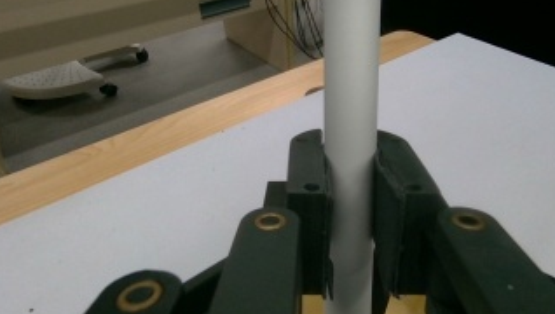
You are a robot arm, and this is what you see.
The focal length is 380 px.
Input: Can you tell how far the white tube at (351, 89) is from the camera? I need it in mm.
Output: 85 millimetres
Input: Can you tell how far the surface at (44, 75) is from the camera? I need it in mm.
Output: 1679 millimetres
Input: Can you tell how far the surface at (397, 234) is from the camera? I need it in mm.
Output: 76 millimetres
Input: Can you tell how far the surface at (116, 35) is from the camera? I need it in mm.
Output: 1291 millimetres
Input: Can you tell how far the surface at (49, 182) is from the camera? I need it in mm.
Output: 381 millimetres
Input: Can you tell how far the surface at (260, 192) is from the camera? I need it in mm.
Output: 318 millimetres
Input: distance camera the surface at (46, 145)
I need it in mm.
Output: 1476 millimetres
Input: Compute the depth of the surface at (105, 135) in camera coordinates. I need it in mm.
Output: 1501 millimetres
